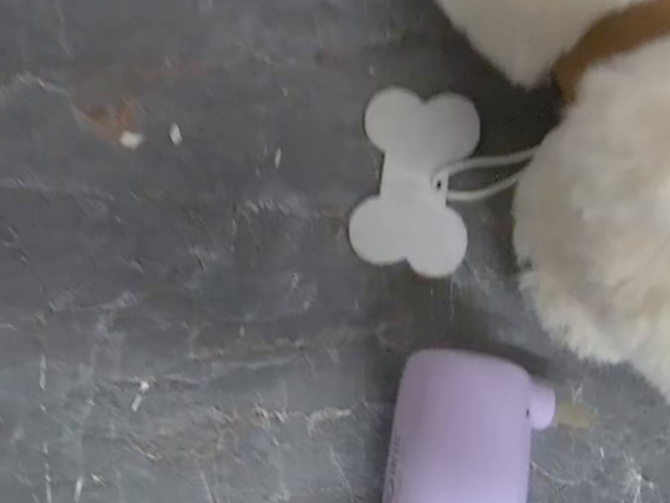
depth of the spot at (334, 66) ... 228 millimetres
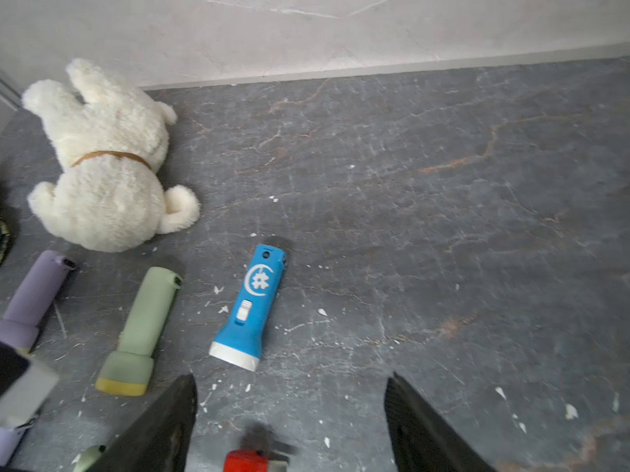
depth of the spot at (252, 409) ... 249 millimetres
